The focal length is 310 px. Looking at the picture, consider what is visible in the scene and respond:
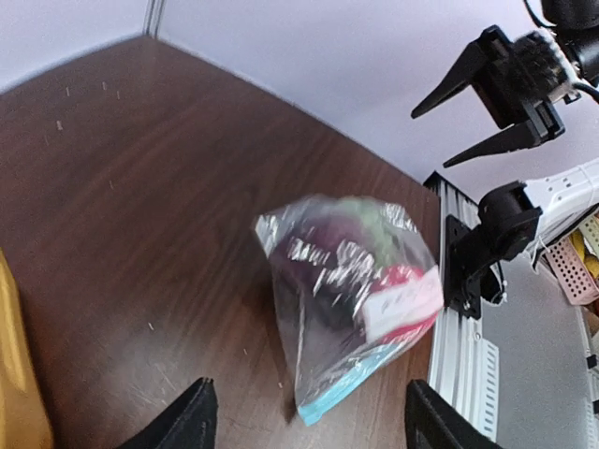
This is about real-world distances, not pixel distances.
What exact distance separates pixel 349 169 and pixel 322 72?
215 millimetres

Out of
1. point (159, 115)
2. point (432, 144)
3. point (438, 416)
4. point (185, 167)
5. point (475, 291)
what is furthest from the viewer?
point (432, 144)

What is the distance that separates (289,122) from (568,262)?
28.67 inches

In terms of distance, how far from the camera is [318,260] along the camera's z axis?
235mm

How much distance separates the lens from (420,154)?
0.590 m

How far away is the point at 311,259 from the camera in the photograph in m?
0.236

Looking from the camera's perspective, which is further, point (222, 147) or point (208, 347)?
point (222, 147)

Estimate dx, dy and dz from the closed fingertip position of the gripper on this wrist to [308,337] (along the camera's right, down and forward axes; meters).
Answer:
(0.000, 0.028, 0.144)

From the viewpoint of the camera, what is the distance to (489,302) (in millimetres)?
434

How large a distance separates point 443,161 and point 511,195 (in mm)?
248

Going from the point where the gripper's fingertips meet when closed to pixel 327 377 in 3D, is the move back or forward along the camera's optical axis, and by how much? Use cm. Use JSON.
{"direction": "forward", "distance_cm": 13.3}

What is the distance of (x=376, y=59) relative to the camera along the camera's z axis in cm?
49.6

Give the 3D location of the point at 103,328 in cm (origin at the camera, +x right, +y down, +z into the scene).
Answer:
(-16.5, 7.7, 21.0)

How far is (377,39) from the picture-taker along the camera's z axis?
0.472 metres

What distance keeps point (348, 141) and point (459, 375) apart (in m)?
0.412

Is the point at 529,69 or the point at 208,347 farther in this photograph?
the point at 208,347

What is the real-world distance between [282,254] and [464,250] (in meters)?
0.314

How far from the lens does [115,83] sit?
385 mm

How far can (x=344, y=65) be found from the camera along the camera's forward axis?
0.520m

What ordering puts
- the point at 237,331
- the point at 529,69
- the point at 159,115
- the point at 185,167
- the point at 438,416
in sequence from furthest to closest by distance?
the point at 159,115 → the point at 185,167 → the point at 237,331 → the point at 529,69 → the point at 438,416

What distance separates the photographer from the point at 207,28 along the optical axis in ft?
1.766

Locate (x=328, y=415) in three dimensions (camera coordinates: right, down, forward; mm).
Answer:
(19, 160, 245)

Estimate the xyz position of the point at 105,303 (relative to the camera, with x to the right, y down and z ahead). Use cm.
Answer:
(-16.9, 5.8, 22.2)

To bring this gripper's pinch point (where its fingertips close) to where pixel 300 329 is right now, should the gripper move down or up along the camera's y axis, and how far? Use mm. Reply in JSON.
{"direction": "down", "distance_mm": 23}

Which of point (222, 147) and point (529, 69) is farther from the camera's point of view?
point (222, 147)

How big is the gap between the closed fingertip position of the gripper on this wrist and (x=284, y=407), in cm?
17.1

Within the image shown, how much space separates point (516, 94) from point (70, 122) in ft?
1.577
